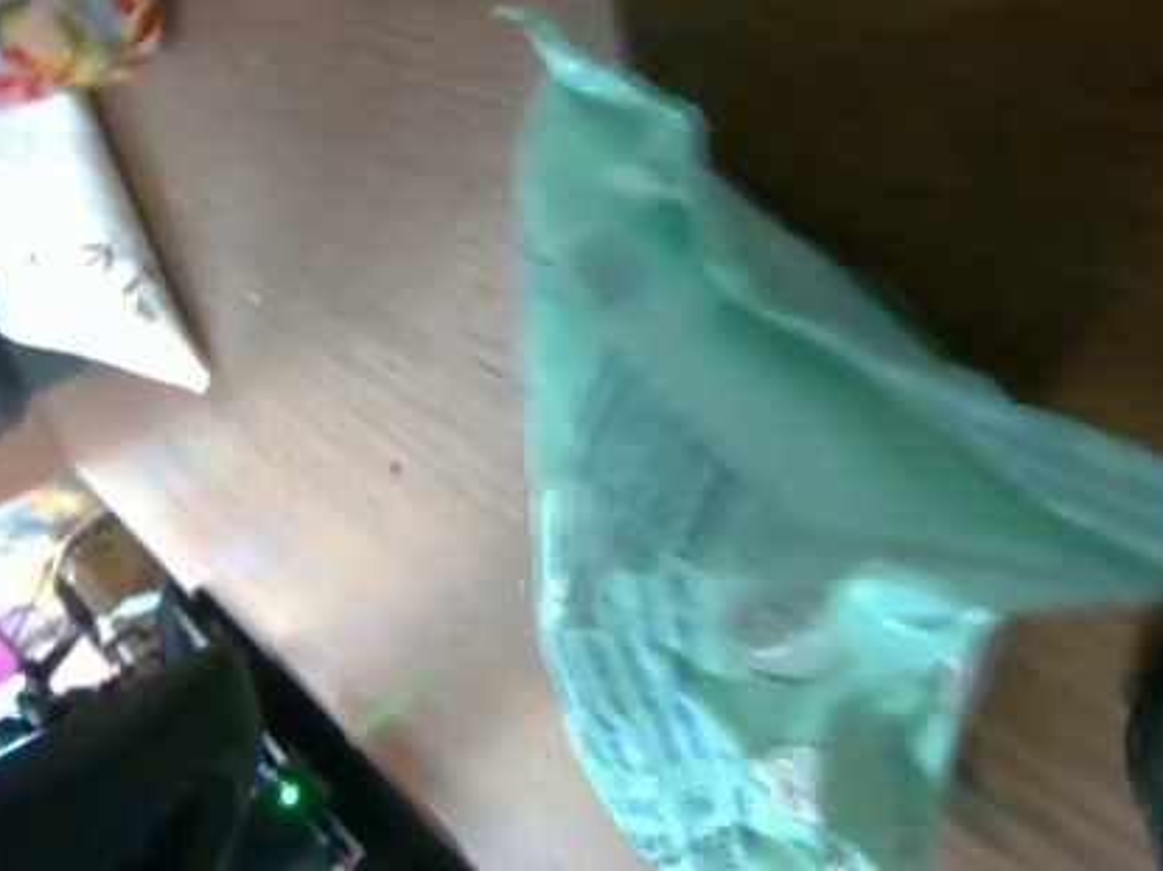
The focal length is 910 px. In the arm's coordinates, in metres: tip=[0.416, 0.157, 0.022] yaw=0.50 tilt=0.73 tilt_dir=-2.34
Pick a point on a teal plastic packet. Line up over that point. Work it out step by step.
Teal plastic packet: pixel (811, 505)
Going straight down, the gripper lands at: (693, 698)
Gap right in the picture ~ 0.007 m
Gap up in the picture ~ 0.027 m
Picture right, in the arm's axes = (cos(yaw), sin(yaw)) = (cos(0.50), sin(0.50)) = (0.878, 0.479)
Picture up, in the arm's axes = (-sin(yaw), cos(yaw)) = (-0.479, 0.878)
Move = gap right * picture right + gap up * picture up = 0.007 * (0.878, 0.479) + 0.027 * (-0.479, 0.878) = (-0.007, 0.027) m
Target = tip + move = (0.416, 0.157) + (-0.007, 0.027) = (0.409, 0.184) m
Distance to move = sqrt((-0.007)**2 + 0.027**2) = 0.028 m
Already lined up (within 0.02 m)? 0.028 >= 0.02, so no
